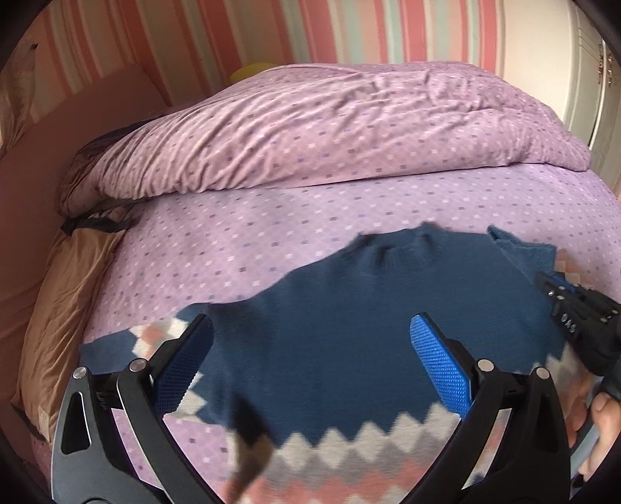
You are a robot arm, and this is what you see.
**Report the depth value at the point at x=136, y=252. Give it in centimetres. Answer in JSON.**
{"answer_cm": 48.9}

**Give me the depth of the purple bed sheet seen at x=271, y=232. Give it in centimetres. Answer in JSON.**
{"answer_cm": 44.6}

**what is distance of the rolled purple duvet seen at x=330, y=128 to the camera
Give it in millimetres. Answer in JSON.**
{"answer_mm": 458}

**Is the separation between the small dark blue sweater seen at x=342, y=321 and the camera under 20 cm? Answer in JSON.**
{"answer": false}

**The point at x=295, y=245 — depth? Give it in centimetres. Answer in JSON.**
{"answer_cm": 42.4}

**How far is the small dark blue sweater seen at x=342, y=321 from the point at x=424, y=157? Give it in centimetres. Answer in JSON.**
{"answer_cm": 38.3}

